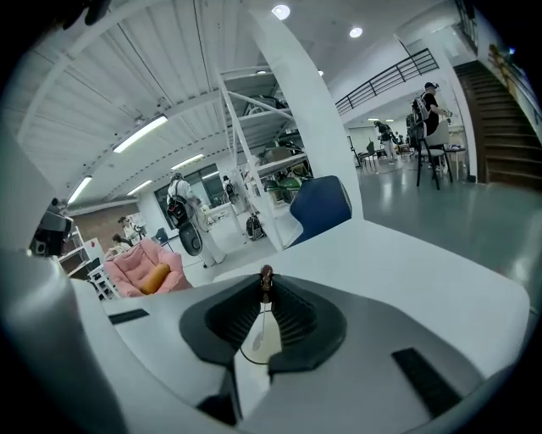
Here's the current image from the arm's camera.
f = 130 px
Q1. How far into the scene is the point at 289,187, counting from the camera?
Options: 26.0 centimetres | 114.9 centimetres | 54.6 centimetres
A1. 114.9 centimetres

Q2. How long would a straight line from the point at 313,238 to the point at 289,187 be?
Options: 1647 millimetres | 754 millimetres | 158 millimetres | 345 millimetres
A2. 754 millimetres

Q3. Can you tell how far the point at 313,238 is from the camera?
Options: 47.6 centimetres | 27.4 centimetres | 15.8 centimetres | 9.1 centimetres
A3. 47.6 centimetres

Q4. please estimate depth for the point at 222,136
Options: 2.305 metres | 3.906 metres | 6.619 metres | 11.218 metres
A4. 3.906 metres

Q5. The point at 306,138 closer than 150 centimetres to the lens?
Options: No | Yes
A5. Yes

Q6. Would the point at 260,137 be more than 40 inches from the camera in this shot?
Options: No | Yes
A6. Yes

